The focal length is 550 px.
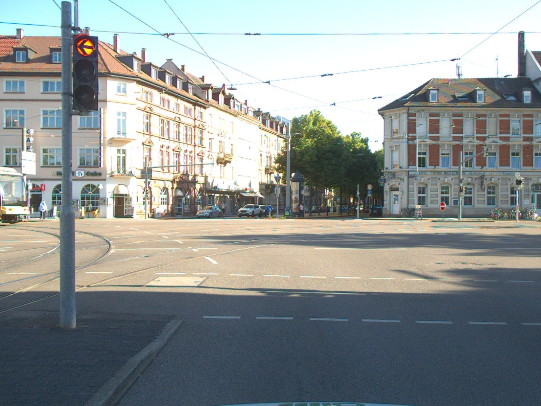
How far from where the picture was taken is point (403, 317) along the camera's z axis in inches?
283

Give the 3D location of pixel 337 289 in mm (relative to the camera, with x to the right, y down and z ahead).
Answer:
(1142, 1399, 9221)

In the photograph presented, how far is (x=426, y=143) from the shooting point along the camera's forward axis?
188 feet

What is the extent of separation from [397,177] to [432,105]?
8.02m

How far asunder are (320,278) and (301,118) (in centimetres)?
5907

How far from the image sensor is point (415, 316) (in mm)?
7310

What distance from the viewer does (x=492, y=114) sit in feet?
187

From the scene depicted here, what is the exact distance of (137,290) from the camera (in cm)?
873

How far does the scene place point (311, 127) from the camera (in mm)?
68878

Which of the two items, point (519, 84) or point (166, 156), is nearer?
point (519, 84)

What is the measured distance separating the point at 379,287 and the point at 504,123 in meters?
53.8

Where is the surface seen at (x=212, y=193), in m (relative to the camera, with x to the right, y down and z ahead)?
(-8.27, -1.26, 78.72)

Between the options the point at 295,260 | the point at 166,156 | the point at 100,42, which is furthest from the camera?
the point at 166,156

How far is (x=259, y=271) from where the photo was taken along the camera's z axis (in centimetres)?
1124

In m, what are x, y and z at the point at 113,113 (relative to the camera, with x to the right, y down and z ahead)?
(-16.43, -8.94, 58.01)

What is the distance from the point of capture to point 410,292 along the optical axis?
9115 mm

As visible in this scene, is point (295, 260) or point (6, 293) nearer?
point (6, 293)

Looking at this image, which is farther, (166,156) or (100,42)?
(166,156)

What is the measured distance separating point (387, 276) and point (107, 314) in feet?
19.3

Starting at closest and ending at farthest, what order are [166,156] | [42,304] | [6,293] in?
1. [42,304]
2. [6,293]
3. [166,156]

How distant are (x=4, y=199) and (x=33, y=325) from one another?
90.4 feet

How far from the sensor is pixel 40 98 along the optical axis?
5801cm

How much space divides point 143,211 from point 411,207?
29325 millimetres
